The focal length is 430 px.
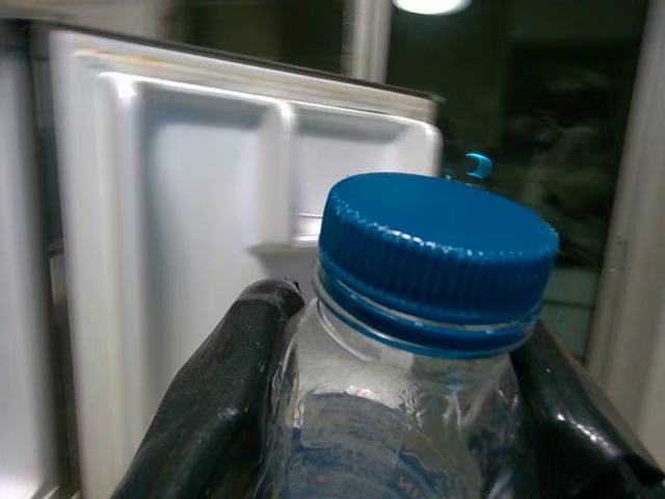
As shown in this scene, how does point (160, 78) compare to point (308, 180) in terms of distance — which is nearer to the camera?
point (160, 78)

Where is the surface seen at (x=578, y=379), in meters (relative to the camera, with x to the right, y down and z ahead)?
(0.037, 0.020, 0.064)

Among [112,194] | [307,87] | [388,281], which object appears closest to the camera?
[388,281]

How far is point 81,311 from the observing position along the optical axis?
0.356 m

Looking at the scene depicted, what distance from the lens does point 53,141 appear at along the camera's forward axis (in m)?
0.327

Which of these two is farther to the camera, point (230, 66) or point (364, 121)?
point (364, 121)

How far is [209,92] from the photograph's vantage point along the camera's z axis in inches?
14.36

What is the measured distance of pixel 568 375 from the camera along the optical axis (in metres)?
0.065

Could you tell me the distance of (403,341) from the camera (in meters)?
0.057

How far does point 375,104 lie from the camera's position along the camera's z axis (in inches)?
17.87

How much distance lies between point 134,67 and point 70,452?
0.352 m

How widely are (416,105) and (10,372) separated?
48.4 centimetres

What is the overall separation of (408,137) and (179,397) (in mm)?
457

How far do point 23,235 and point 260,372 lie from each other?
0.380 m

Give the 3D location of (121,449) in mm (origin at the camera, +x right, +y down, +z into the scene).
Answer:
(-195, 183, 382)

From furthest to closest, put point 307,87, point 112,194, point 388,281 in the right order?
point 307,87 → point 112,194 → point 388,281

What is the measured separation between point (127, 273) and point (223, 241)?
0.090m

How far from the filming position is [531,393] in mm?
64

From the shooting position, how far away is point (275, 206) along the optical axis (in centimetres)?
39.1

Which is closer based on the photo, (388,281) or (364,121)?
(388,281)

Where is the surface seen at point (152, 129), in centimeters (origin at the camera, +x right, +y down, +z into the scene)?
(-15.5, -10.0, 35.5)

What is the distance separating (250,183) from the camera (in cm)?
40.4

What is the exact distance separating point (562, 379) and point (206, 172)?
36.6 centimetres
